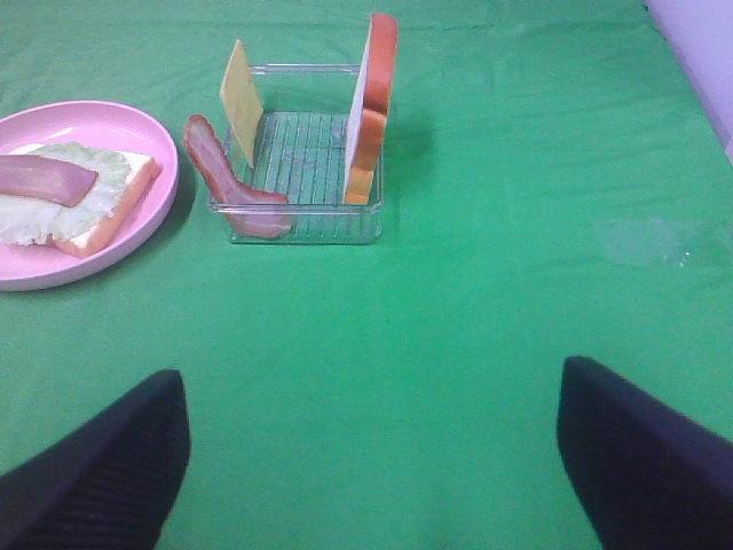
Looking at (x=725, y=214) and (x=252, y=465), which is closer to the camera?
(x=252, y=465)

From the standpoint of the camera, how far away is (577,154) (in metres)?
0.533

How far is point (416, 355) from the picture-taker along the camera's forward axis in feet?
1.302

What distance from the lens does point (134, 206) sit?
1.590ft

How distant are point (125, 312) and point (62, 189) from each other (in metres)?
0.121

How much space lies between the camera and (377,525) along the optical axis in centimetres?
32.8

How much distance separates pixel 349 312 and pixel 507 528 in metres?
0.173

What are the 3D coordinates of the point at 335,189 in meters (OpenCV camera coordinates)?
(-0.028, -0.057, 0.501)

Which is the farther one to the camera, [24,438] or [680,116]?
[680,116]

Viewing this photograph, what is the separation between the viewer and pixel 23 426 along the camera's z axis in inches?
14.41

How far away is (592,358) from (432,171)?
0.214 metres

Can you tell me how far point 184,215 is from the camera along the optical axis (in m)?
0.483

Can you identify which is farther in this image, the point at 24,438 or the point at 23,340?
the point at 23,340

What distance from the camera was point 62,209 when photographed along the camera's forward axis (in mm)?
451

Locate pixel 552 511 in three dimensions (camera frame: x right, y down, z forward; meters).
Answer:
(0.107, 0.148, 0.332)

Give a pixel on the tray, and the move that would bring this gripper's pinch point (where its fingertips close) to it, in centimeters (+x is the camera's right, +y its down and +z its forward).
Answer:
(300, 225), offset (-5.3, -5.5, 33.4)

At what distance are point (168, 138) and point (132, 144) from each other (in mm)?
52

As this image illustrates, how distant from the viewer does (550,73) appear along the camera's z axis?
61.6 centimetres
